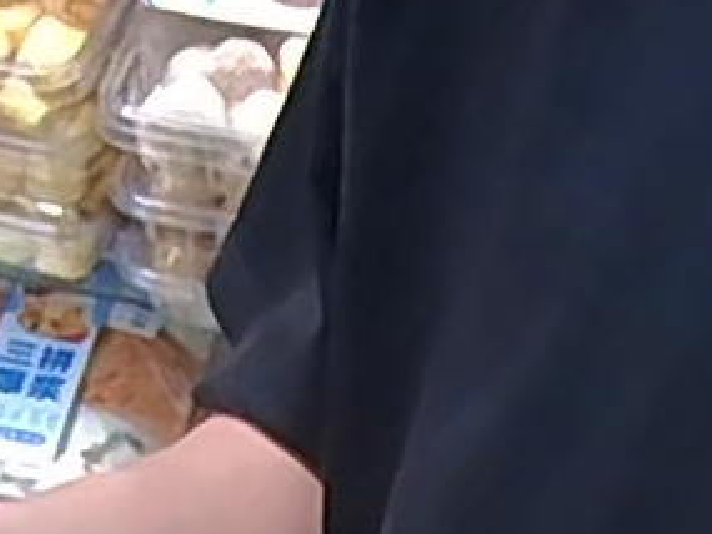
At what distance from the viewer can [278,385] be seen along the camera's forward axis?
40.7 centimetres

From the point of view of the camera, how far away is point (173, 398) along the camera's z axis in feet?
2.843

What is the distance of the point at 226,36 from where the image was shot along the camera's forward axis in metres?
0.709

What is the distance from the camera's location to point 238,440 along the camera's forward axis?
41.3 cm

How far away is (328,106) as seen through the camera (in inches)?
14.09

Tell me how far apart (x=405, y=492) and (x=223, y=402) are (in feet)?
0.430

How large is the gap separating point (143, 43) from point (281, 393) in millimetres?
344

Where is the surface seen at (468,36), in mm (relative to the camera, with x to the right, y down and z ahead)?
(23, -47, 299)

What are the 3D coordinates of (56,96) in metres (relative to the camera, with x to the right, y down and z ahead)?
(-0.141, -0.081, 0.691)

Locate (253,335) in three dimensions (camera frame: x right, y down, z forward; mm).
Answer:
(-31, 21, 445)

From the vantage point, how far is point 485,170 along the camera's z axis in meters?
0.294

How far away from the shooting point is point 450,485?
0.293m

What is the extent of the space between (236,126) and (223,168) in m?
0.021

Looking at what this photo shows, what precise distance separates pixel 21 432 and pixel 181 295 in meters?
0.144

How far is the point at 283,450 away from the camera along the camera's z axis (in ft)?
1.336

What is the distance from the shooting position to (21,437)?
0.841m
